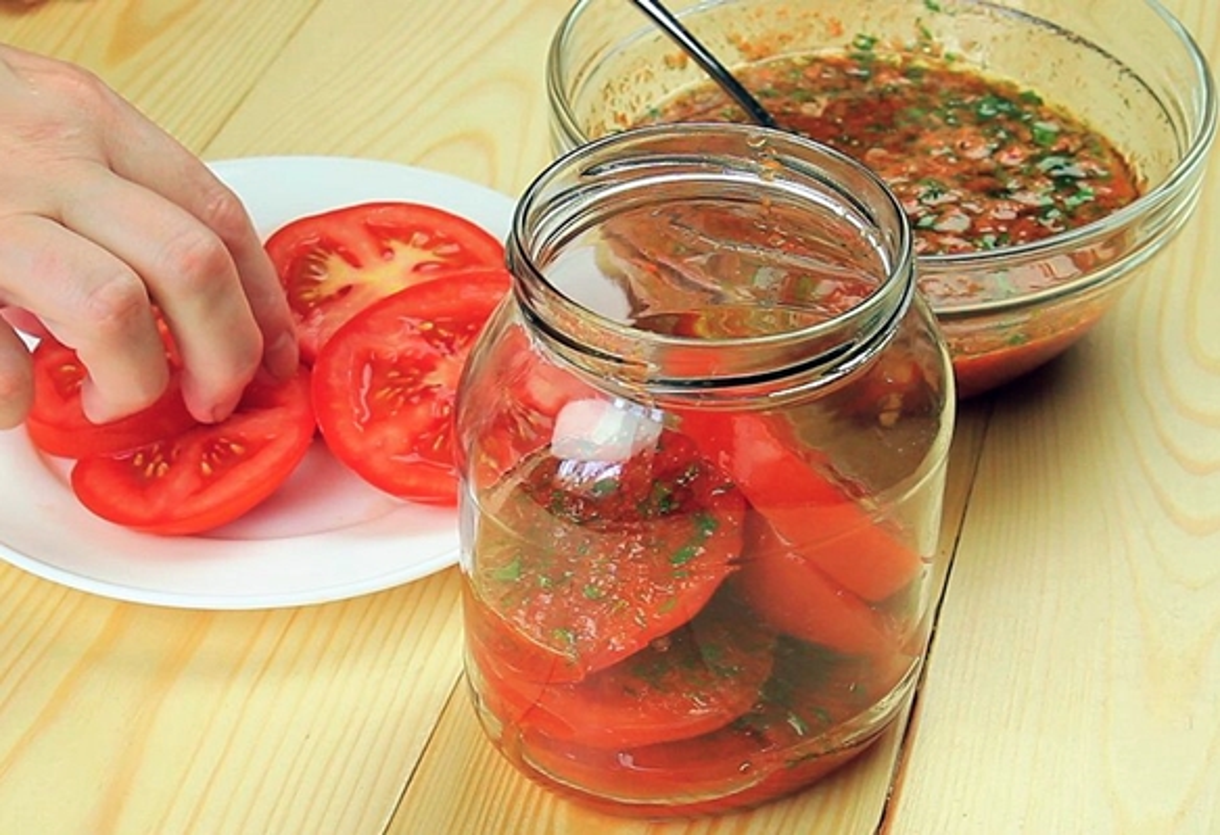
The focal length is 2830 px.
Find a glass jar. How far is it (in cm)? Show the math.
Position in the image: (702, 470)
Edge pixels: (671, 815), (734, 126)
Size in the image = sqrt((734 - 671)^2 + (815 - 126)^2) = 692 px
True size: about 13.8 cm
Depth = focal length * true size / size in the image = 2830 * 13.8 / 692 = 56.4 cm
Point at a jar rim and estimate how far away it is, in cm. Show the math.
Position in the image: (700, 170)
Edge pixels: (512, 224), (913, 270)
Size in the image = sqrt((913 - 512)^2 + (270 - 224)^2) = 404 px
True size: about 8.1 cm
Depth = focal length * true size / size in the image = 2830 * 8.1 / 404 = 56.7 cm
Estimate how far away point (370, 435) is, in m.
0.653
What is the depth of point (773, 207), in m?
0.587
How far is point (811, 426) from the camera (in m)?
0.553
